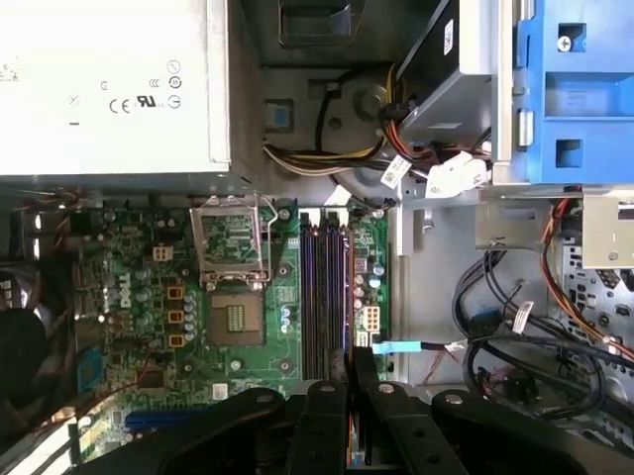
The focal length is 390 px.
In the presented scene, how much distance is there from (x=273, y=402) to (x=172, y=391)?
0.775 ft

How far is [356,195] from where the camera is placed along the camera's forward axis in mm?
311

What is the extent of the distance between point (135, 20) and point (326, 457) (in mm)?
167

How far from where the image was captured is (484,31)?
0.509ft

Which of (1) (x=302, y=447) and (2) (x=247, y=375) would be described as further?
(2) (x=247, y=375)

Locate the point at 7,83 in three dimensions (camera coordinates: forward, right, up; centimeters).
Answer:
(15.1, -12.1, 6.2)

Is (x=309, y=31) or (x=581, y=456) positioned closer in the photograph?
(x=581, y=456)

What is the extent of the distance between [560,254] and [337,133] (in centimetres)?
20.9

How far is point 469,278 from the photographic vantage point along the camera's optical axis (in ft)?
1.032

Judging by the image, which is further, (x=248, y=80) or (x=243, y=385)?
(x=243, y=385)

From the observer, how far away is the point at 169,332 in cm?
30.2

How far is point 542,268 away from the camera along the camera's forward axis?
0.273 metres

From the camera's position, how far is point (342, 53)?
27.7 centimetres

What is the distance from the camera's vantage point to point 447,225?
321 millimetres

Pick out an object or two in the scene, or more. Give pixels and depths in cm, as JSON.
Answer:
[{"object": "CPU socket", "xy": [233, 266], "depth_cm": 29.4}, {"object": "blue drive cage", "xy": [576, 89], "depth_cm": 15.2}]

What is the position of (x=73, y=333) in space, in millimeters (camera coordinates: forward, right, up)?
(251, -158, -60)

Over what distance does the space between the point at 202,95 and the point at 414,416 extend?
136 millimetres

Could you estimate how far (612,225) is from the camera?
0.160 meters
